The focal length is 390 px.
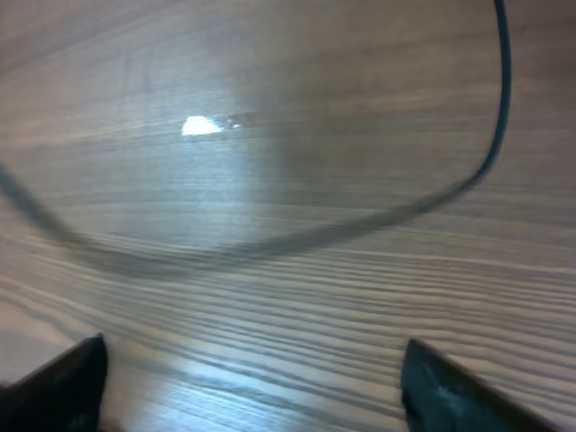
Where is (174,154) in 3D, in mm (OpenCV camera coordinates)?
(-126, -68, 420)

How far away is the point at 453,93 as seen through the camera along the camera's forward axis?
311mm

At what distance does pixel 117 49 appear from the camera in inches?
18.59

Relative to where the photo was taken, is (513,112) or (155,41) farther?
(155,41)

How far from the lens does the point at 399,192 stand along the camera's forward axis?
32.1cm

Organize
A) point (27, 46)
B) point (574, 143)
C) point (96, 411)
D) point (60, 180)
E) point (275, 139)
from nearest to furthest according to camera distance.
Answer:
point (96, 411) → point (574, 143) → point (275, 139) → point (60, 180) → point (27, 46)

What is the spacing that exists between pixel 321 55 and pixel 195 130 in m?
0.15

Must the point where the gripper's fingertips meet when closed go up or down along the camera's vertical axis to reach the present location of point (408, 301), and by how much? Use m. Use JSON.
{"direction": "down", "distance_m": 0.032}

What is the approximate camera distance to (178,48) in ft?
1.41

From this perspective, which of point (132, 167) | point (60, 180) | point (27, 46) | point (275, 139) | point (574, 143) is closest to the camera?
point (574, 143)

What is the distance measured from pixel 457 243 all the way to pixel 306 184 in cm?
13.1

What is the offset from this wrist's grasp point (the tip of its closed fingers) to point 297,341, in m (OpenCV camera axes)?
(0.016, 0.077, 0.253)

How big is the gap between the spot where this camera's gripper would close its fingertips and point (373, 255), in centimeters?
24.5

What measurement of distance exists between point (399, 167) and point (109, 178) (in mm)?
336

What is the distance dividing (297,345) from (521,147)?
0.23m

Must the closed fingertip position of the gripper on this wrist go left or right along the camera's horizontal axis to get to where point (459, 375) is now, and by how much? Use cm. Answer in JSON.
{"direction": "right", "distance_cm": 4.0}

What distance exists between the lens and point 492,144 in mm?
297

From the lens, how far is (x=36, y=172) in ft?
1.71

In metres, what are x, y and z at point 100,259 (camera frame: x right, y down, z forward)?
(-0.229, 0.053, 0.456)

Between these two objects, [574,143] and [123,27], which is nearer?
[574,143]

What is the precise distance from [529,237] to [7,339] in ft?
2.10

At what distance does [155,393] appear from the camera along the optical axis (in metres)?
0.41

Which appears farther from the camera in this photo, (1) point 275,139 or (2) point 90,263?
(2) point 90,263

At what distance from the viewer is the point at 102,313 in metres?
0.45

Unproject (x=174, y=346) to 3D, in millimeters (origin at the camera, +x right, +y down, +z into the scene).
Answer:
(-120, 138, 402)

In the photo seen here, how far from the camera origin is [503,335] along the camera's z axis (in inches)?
11.28

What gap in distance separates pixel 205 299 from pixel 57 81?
1.272ft
